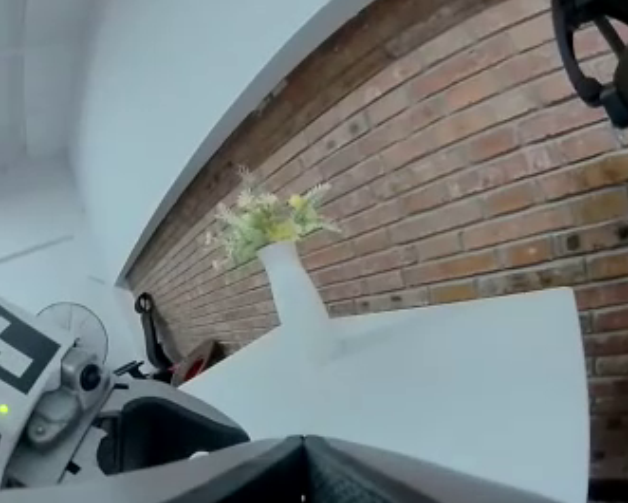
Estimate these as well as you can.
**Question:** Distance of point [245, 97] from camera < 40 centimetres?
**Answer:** no

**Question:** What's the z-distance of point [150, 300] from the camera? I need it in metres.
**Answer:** The camera is 2.365 metres from point [150, 300].

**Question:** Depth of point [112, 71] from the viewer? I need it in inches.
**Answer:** Estimated at 52.3 inches.

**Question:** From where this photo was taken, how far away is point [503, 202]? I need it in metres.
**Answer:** The depth is 0.557 metres.

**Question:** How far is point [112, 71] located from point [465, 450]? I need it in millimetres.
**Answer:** About 2090 millimetres, straight-line.

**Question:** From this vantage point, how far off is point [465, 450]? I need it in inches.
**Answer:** Around 7.8 inches.

